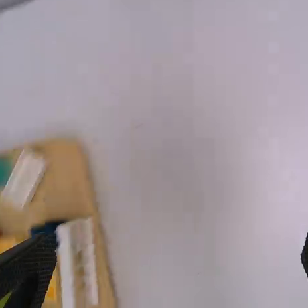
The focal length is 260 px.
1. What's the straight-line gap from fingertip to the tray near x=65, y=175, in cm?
24.0
